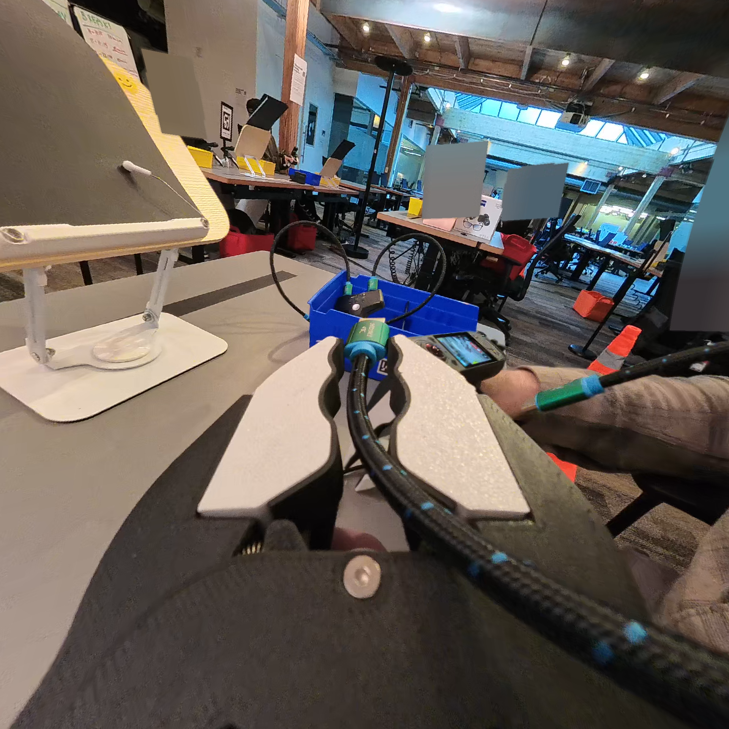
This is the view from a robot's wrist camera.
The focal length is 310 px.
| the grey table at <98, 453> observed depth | 29 centimeters |
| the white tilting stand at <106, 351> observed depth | 40 centimeters |
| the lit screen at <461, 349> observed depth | 24 centimeters |
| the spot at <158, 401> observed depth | 36 centimeters |
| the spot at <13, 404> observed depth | 32 centimeters |
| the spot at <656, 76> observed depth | 437 centimeters |
